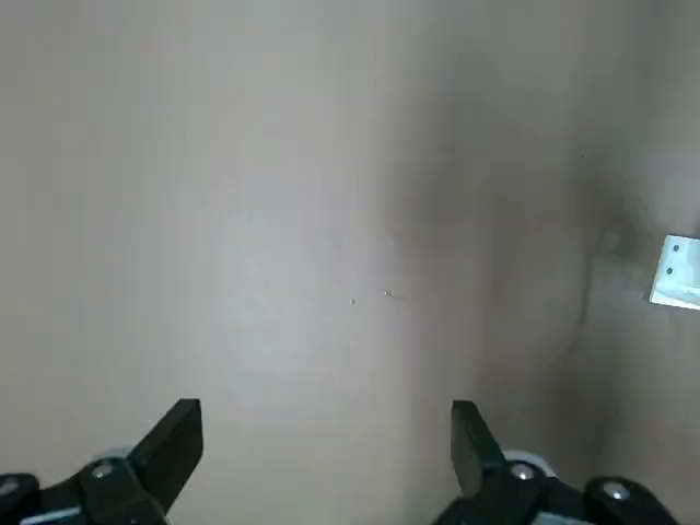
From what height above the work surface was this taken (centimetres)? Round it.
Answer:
60 centimeters
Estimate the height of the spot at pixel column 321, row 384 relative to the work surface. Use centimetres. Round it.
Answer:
0 centimeters
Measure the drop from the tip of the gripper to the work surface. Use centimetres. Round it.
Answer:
46 centimeters
